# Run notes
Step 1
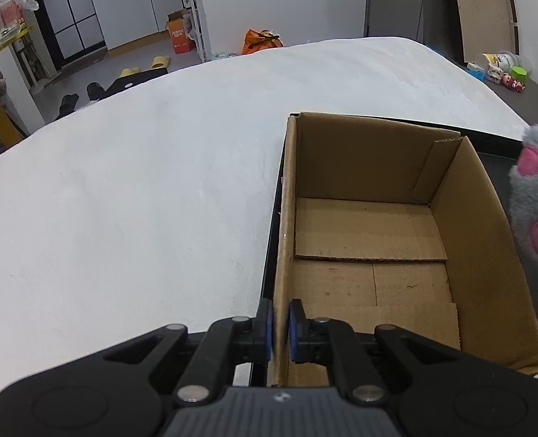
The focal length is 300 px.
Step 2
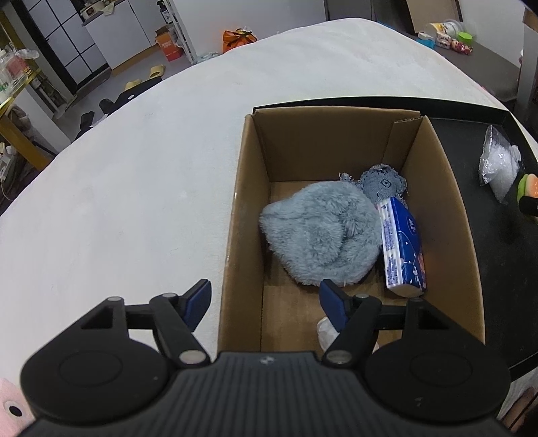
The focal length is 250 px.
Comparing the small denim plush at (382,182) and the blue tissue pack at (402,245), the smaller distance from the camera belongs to the blue tissue pack.
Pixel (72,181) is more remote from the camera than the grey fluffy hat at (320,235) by 246mm.
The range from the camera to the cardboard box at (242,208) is 159mm.
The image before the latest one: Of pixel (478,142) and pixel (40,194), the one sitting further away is pixel (40,194).
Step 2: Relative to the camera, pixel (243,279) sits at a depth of 155mm.
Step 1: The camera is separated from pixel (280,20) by 1314mm.
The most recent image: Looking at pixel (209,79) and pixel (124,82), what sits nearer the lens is pixel (209,79).
